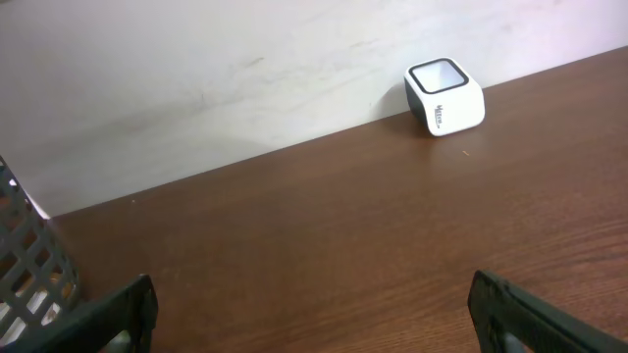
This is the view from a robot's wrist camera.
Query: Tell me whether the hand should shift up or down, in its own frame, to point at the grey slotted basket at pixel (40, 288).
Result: Move down.
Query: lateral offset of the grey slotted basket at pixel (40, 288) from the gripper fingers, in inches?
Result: 10.4 in to the left.
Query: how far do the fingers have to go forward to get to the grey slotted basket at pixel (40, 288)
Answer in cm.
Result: About 15.5 cm, forward only.
